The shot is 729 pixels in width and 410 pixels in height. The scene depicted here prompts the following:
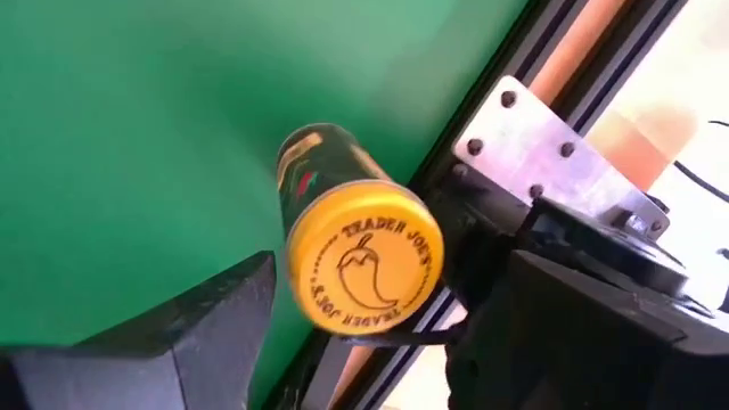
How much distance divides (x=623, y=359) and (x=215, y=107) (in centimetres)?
19.9

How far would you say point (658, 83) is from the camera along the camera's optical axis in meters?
0.241

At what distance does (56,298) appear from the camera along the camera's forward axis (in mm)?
216

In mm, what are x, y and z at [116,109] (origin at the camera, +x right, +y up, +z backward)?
(-127, 48, -187)

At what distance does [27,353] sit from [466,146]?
206mm

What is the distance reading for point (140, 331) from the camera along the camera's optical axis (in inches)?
2.39

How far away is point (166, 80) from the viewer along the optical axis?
0.187m

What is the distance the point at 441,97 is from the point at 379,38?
50mm

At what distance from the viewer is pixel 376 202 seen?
0.381 feet

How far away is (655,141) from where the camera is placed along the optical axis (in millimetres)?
263

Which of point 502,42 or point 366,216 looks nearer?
point 366,216

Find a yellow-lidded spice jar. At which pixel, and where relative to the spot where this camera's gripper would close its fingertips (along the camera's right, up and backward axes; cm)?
(354, 262), offset (-1.4, -0.1, -1.2)

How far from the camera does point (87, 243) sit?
0.684ft

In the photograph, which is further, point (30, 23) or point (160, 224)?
point (160, 224)

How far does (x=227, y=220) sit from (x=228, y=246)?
0.69 inches

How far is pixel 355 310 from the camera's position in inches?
5.01

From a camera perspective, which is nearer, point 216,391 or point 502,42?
point 216,391

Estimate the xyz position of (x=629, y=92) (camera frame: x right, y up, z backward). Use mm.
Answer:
(172, 72, -238)
